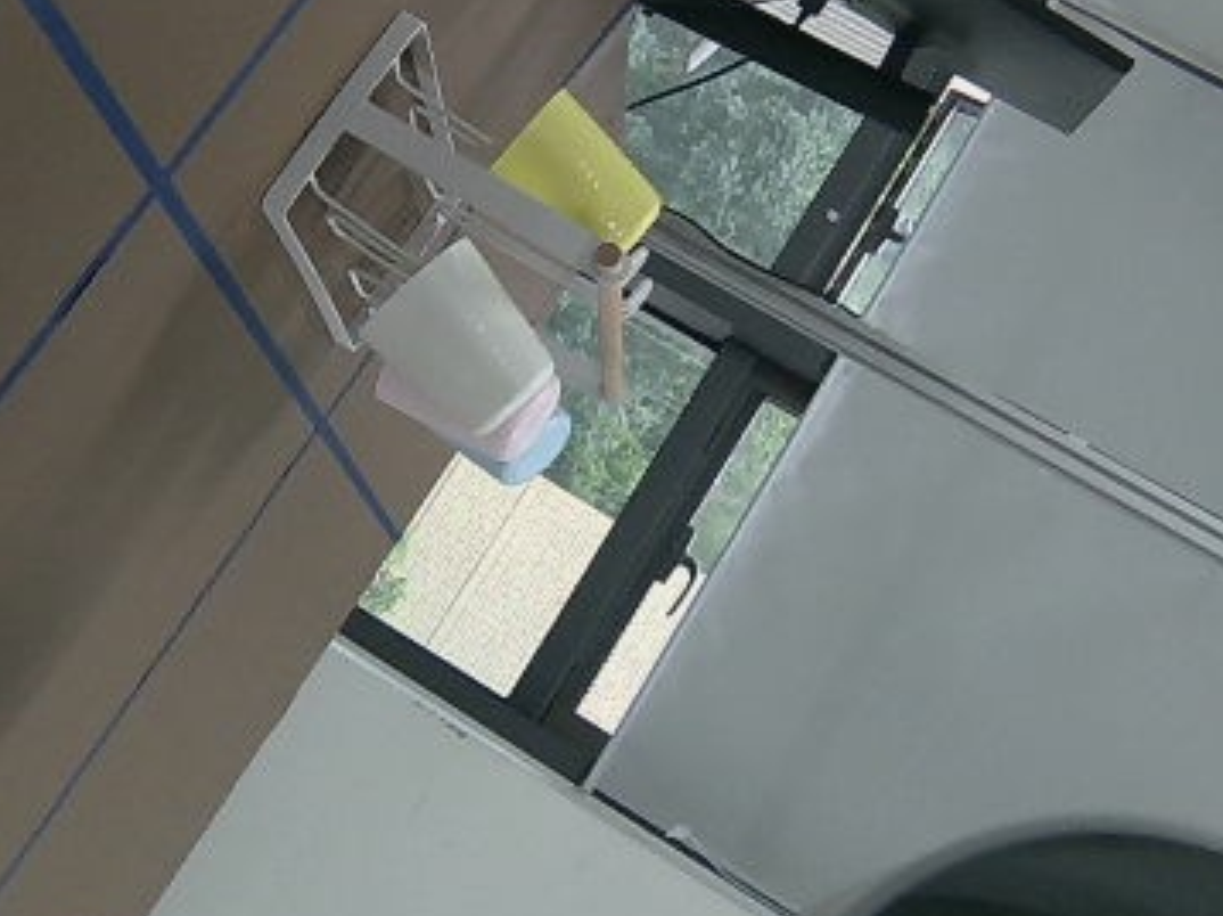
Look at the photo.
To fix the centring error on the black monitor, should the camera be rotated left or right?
right
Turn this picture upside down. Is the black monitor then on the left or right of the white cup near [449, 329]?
left
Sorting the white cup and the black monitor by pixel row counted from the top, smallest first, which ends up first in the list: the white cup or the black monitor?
the black monitor
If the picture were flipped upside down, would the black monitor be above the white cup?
no
